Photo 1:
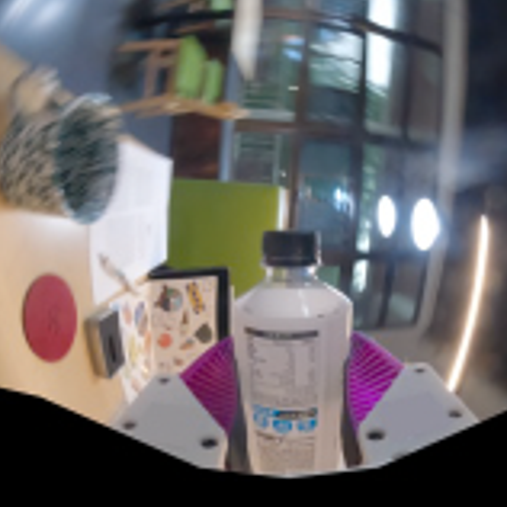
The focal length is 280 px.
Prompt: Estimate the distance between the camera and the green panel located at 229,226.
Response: 1.13 m.

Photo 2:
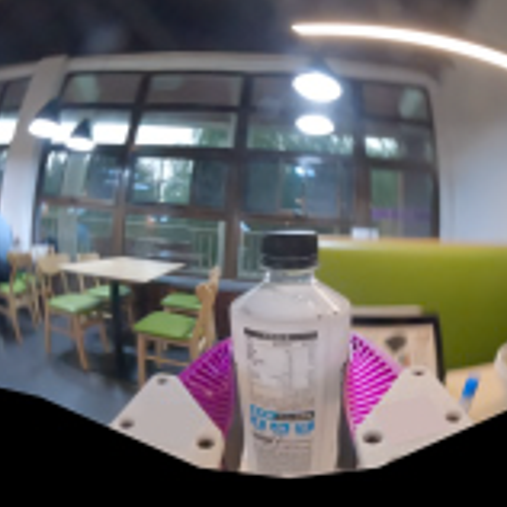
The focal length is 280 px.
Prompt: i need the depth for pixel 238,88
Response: 2.85 m.

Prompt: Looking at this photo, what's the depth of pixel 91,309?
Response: 1.92 m.

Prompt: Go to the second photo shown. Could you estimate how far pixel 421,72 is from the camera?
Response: 2.32 m.

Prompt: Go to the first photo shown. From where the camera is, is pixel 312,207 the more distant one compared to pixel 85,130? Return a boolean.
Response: True

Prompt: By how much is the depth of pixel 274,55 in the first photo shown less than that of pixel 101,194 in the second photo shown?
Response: 0.57 m.

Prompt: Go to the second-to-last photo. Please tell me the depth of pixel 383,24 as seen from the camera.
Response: 2.11 m.

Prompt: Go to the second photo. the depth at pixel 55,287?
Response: 2.41 m.

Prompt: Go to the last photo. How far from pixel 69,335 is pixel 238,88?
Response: 3.24 m.

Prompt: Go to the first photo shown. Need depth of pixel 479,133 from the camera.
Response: 1.97 m.

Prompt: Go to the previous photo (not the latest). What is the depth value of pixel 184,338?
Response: 0.57 m.

